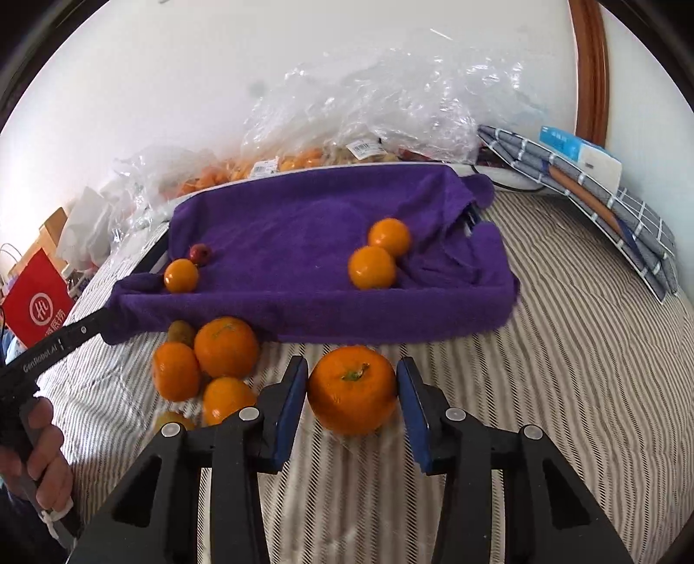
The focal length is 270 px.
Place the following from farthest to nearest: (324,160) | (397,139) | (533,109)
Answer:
(324,160), (397,139), (533,109)

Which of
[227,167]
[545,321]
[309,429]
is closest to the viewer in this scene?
[309,429]

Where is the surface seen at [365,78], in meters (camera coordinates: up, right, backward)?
(0.339, 0.022, -0.317)

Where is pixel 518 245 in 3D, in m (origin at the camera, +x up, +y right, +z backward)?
(0.047, 0.158, -0.215)

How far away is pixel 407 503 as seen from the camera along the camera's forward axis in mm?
96

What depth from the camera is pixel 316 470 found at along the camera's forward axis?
0.11m

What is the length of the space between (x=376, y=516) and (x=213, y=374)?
121mm

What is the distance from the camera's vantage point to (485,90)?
20.3cm

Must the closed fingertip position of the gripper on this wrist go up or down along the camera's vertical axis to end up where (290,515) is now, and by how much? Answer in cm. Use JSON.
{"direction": "down", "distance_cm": 7.2}

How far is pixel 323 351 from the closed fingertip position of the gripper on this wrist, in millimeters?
40

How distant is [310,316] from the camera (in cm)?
15.1

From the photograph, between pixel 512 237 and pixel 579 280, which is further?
pixel 512 237

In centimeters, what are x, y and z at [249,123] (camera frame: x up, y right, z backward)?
(30.5, -18.2, -37.8)

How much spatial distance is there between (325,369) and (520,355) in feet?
0.40

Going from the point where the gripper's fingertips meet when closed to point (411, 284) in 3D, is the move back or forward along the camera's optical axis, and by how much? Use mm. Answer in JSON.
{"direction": "forward", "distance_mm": 53}

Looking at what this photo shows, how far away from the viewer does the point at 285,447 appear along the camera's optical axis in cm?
7.3

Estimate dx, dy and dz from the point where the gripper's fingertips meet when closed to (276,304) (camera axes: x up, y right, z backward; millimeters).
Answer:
(31, -45, -22)

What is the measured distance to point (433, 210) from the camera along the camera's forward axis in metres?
0.24

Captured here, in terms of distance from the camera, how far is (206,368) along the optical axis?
0.14 meters

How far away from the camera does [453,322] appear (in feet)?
0.47

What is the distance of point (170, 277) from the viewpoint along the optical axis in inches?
7.75

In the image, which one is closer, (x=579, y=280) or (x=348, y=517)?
(x=348, y=517)

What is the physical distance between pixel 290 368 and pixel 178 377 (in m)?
0.09

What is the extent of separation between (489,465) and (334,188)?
11.85 inches

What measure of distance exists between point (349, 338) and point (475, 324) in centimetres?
7.6

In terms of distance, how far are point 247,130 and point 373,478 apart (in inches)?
20.26

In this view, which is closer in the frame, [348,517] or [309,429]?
[348,517]
